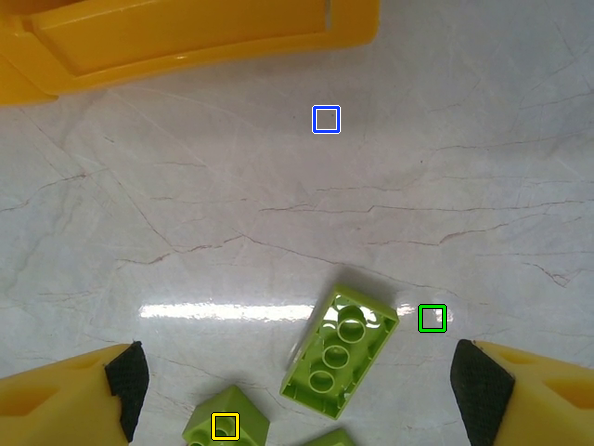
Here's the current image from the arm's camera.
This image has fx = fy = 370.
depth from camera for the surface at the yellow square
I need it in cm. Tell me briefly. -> It's about 18.0 cm away.
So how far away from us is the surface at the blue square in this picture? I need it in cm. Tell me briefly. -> I'd say 15.5 cm.
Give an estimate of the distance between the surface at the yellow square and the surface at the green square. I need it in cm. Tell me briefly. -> roughly 11.5 cm
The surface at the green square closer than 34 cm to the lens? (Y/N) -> Y.
